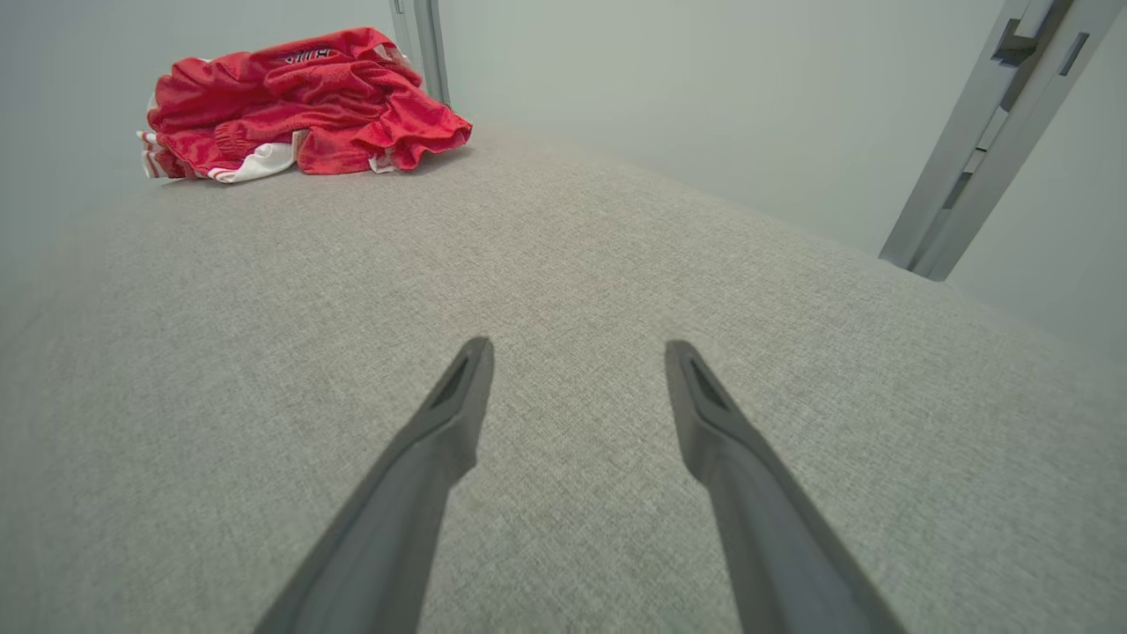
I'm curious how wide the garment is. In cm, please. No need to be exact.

Probably around 11 cm.

